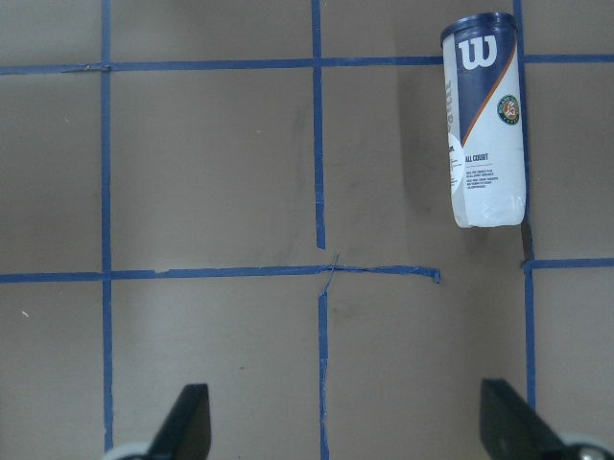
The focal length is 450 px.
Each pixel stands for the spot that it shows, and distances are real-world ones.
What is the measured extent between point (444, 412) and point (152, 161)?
0.440 m

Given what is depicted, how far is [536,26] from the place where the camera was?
51.6cm

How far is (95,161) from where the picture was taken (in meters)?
0.506

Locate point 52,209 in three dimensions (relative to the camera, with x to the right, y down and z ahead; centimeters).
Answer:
(-29.1, -2.5, 50.5)

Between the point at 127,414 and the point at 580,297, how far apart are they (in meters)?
0.536

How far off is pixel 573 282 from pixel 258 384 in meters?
0.380

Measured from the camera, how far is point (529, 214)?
51.3 cm

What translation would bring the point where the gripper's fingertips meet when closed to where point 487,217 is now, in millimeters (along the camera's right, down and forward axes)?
(167, -72, 284)

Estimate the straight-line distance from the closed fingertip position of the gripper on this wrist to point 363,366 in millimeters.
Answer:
364

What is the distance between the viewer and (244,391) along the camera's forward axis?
506 millimetres

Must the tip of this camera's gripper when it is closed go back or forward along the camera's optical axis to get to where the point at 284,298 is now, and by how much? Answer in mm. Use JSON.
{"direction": "forward", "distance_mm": 347}

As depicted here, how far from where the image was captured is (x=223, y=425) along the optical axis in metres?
0.505

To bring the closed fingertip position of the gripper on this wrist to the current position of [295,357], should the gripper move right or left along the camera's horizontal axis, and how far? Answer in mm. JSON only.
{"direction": "left", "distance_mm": 26}

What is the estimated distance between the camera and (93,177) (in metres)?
0.506

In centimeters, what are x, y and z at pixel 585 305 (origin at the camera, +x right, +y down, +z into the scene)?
(32.0, 8.5, 51.3)

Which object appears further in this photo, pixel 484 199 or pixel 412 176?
pixel 412 176

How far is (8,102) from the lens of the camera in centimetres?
50.6

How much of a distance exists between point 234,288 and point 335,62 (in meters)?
0.284

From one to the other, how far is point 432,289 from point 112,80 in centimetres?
43.7

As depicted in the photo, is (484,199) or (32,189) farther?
(32,189)

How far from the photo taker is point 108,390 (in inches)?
19.81

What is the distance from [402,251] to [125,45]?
395mm

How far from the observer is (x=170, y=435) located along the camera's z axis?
0.374 feet

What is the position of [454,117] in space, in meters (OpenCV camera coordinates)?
(0.152, -0.120, 0.465)
